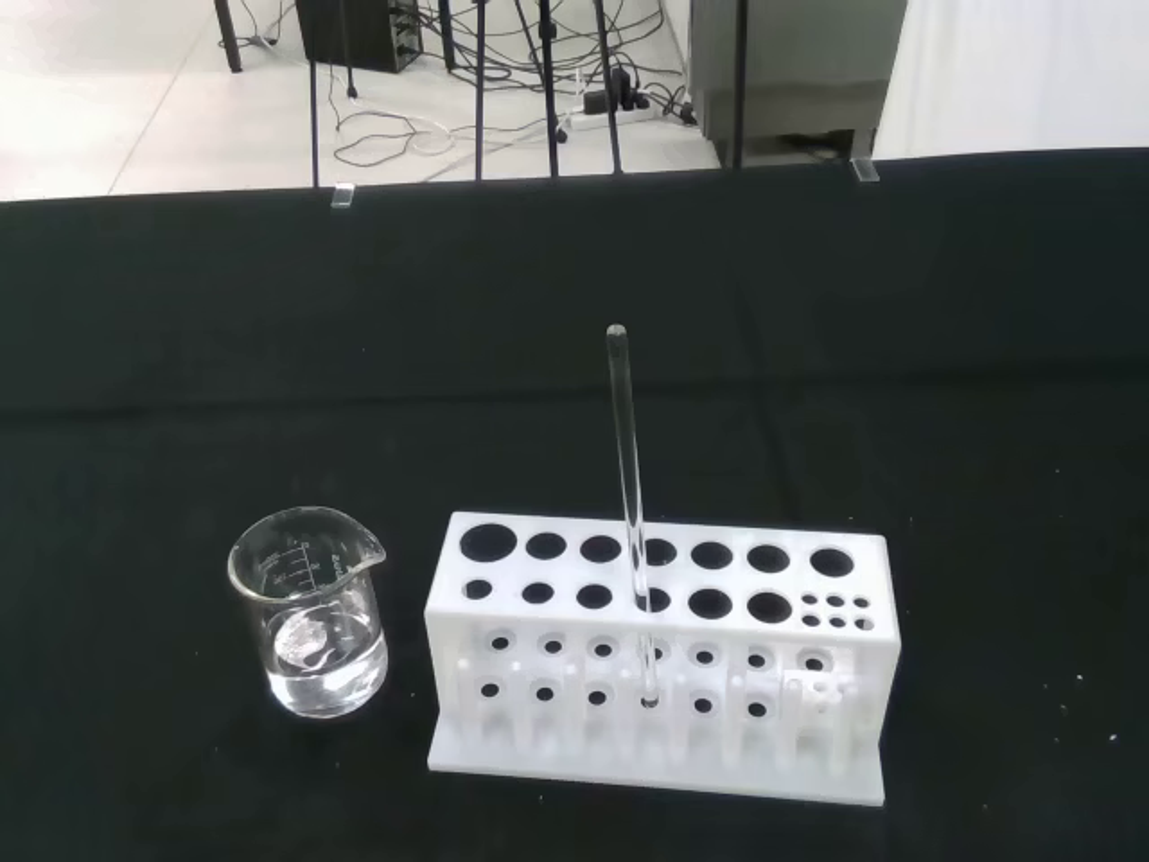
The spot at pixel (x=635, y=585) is 0.095 m above the table.
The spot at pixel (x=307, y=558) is 0.062 m above the table.
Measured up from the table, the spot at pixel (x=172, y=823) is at 0.000 m.
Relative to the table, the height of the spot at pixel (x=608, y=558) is 0.071 m.
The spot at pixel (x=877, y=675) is 0.062 m above the table.
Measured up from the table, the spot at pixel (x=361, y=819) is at 0.000 m.
